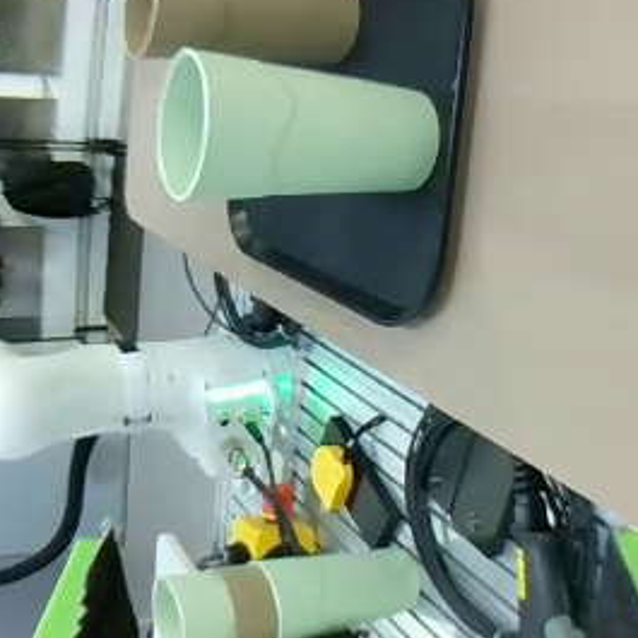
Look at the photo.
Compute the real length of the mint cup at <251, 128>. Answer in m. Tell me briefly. Estimated 0.173 m.
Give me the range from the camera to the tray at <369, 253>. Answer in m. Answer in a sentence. That's 0.611 m.
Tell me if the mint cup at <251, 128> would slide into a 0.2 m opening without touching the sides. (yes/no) Yes
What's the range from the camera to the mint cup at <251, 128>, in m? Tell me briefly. Close to 0.459 m.
